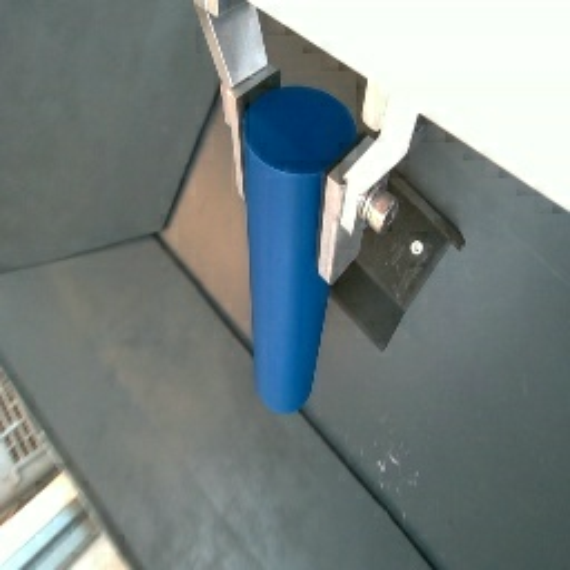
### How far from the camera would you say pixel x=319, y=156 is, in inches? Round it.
about 5 inches

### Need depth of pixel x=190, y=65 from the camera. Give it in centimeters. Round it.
about 37 centimeters

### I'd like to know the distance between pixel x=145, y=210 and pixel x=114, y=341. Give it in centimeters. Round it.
about 13 centimeters

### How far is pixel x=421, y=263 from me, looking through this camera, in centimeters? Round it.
about 33 centimeters

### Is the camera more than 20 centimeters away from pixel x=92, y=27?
yes

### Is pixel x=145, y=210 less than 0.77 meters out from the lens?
yes

